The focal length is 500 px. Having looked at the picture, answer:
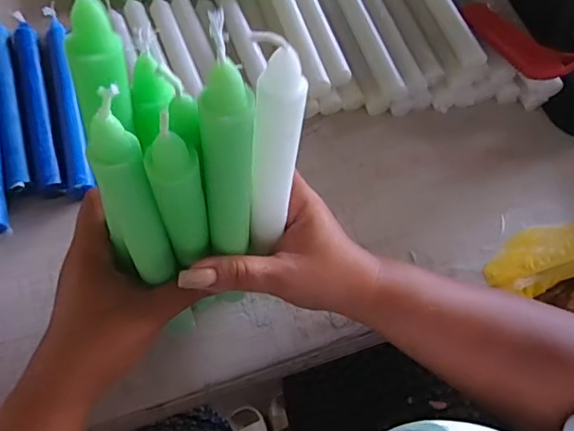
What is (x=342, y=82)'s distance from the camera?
46.3cm

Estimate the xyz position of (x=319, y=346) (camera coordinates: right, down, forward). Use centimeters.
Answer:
(2.5, 9.9, 37.7)

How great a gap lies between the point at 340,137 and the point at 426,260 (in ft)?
0.45

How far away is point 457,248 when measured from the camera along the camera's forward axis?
1.375ft

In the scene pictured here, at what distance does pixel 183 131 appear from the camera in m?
0.21

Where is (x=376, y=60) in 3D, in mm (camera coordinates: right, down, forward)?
(87, -149, 473)

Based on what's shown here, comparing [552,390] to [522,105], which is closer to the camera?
[552,390]

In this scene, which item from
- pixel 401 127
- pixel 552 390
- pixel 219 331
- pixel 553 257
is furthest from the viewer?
pixel 401 127

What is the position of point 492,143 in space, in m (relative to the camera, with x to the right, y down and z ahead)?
(0.197, -0.069, 0.472)

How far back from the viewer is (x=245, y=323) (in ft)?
1.24

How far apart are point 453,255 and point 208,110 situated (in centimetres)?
28.9

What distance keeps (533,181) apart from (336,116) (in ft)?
0.62

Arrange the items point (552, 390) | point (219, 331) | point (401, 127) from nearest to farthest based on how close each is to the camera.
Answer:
point (552, 390)
point (219, 331)
point (401, 127)

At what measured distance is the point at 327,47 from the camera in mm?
471

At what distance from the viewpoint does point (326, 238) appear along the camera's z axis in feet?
0.98

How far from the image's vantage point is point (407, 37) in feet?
1.59

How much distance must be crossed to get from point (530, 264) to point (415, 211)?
0.337 ft

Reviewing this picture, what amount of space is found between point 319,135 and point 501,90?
0.629ft

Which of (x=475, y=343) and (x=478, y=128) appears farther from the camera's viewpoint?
(x=478, y=128)

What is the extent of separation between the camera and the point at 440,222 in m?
0.43

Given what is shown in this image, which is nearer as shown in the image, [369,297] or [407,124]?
[369,297]

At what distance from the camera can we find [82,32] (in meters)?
0.19

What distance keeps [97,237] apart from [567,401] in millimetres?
291
